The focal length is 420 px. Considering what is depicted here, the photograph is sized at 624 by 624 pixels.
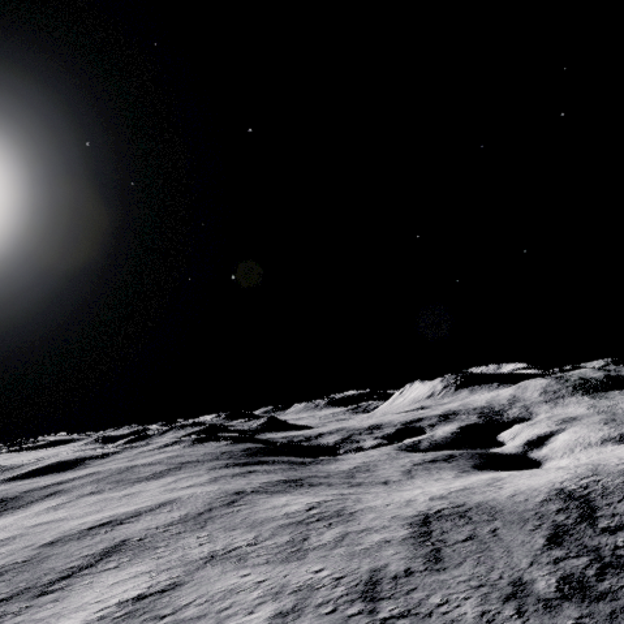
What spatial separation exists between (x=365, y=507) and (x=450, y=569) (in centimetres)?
2421

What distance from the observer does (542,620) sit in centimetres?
2854

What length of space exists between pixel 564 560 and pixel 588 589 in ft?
16.4

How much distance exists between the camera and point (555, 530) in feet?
140

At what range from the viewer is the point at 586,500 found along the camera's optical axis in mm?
49197

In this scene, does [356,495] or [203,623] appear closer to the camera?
[203,623]

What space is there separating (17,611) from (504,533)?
52271 millimetres

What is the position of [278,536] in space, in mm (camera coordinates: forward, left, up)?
(53662, 4048, -28515)

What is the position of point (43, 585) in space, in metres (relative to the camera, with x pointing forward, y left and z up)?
(52.77, 32.06, -33.22)

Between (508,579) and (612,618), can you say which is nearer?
(612,618)

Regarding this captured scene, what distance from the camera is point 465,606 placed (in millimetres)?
31412

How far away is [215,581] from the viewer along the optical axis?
43.4m

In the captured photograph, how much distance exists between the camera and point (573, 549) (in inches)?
1504

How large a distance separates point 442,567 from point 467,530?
29.9 ft

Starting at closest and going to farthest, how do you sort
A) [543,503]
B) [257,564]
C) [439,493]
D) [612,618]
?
[612,618]
[257,564]
[543,503]
[439,493]

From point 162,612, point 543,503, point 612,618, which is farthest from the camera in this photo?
point 543,503

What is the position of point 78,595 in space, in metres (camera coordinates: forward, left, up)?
(47.58, 25.16, -31.17)

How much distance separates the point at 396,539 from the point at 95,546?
45672 mm

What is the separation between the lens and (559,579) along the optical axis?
33.6m

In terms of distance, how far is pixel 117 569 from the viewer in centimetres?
5294

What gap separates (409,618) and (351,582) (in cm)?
801

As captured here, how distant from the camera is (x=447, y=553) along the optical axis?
41017mm
